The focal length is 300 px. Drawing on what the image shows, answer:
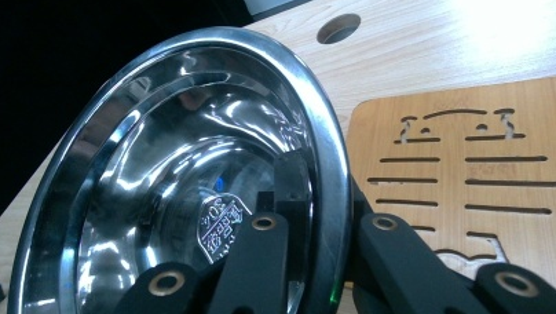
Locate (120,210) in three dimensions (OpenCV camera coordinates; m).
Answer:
(-0.075, 0.025, 0.143)

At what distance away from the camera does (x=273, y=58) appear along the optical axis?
91mm

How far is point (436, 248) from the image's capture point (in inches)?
6.09

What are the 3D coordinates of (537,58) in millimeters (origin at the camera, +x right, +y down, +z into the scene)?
(166, -63, 189)

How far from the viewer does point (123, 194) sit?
145 mm

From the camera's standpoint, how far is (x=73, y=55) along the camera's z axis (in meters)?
1.031

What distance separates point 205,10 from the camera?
58.73 inches

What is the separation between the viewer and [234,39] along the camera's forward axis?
0.326 feet

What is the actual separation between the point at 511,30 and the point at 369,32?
11.6 cm

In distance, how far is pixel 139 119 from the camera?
143 mm

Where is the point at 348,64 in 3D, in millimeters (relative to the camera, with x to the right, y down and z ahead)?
(66, -87, 279)

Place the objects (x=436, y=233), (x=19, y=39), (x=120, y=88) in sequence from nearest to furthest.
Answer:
1. (x=120, y=88)
2. (x=436, y=233)
3. (x=19, y=39)

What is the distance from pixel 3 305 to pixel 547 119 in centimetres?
52.9

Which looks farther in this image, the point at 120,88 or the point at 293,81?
the point at 120,88

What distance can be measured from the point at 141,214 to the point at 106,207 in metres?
0.016

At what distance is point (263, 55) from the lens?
3.65 inches

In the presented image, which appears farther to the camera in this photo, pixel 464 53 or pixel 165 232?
pixel 464 53

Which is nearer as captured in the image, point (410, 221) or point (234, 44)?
point (234, 44)

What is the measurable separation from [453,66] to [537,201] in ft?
0.376

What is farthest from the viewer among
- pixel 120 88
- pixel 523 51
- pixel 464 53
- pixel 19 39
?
pixel 19 39

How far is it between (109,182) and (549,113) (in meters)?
0.236

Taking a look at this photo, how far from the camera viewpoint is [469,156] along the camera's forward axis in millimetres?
172
